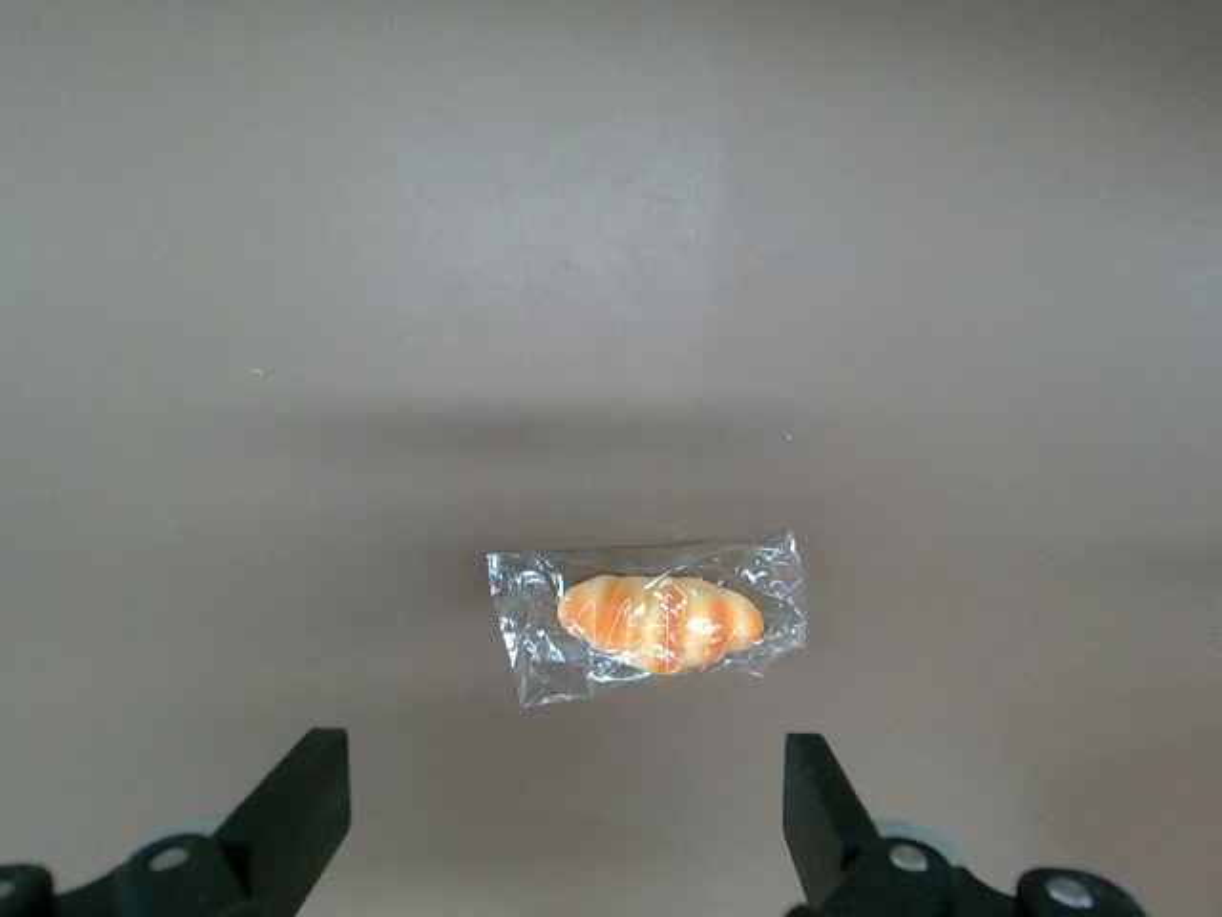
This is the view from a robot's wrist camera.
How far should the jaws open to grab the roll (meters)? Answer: 0.063 m
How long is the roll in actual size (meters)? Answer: 0.129 m
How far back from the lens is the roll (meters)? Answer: 0.458 m
